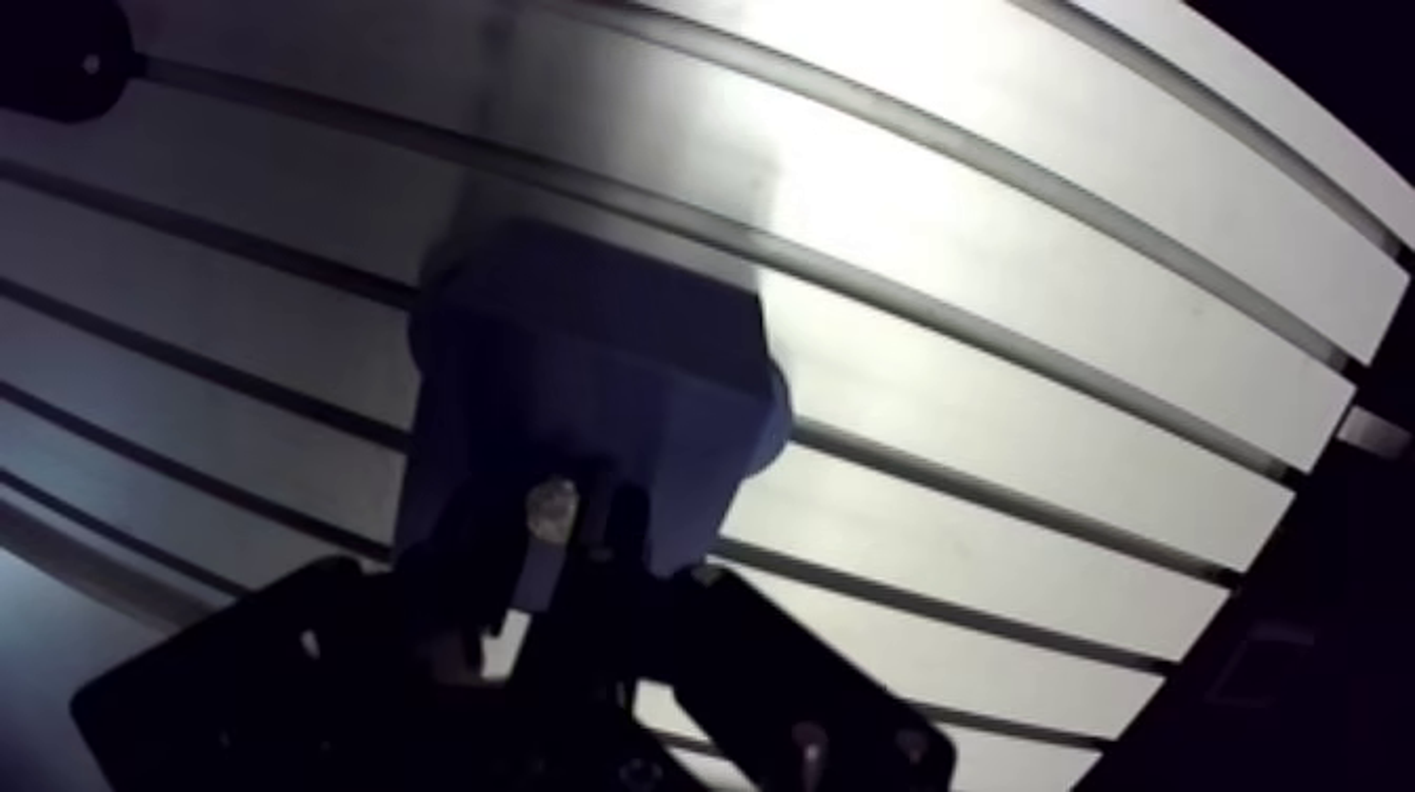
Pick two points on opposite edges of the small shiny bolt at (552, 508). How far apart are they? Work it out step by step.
Real span ≈ 1.4 cm
Opposite edges: (552, 479), (552, 544)
Span in pixels = 544 - 479 = 65 px
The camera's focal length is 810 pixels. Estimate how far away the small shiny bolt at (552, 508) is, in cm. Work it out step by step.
Depth = focal length · real span / span in pixels = 810 · 1.4 / 65 = 17.4 cm
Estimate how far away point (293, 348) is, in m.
0.24
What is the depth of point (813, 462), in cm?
25.7
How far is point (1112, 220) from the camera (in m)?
0.22
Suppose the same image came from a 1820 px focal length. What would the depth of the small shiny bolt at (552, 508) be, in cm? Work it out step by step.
Depth = focal length · real span / span in pixels = 1820 · 1.4 / 65 = 39.2 cm
